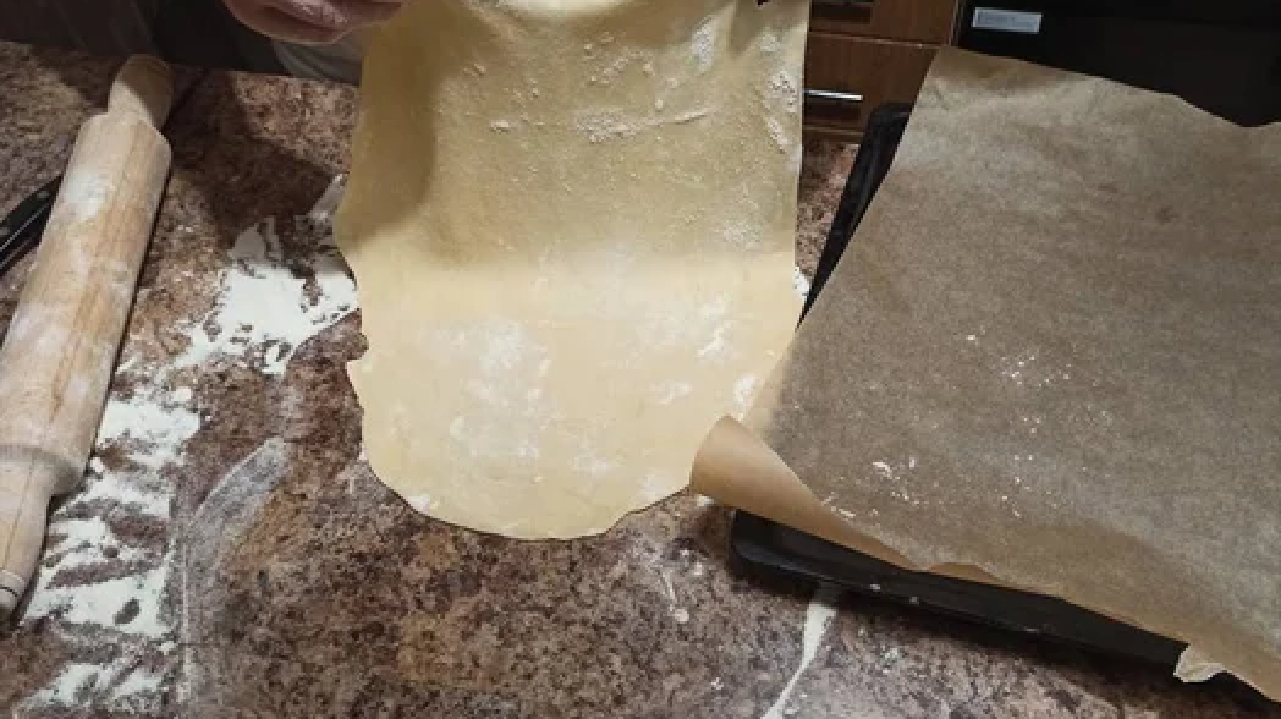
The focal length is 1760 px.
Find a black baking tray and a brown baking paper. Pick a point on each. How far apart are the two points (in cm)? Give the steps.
Black baking tray: at (908, 583), depth ≈ 88.5 cm
Brown baking paper: at (1101, 365), depth ≈ 101.0 cm
Offset across the image ≈ 16.3 cm
Depth offset = 101.0 − 88.5 = 12.5 cm
Straight-line distance = √(offset across the image² + depth offset²) = √(16.3² + 12.5²) = 20.5 cm
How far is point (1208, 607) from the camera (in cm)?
88.9
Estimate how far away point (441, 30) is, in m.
0.994
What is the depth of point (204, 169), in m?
1.087
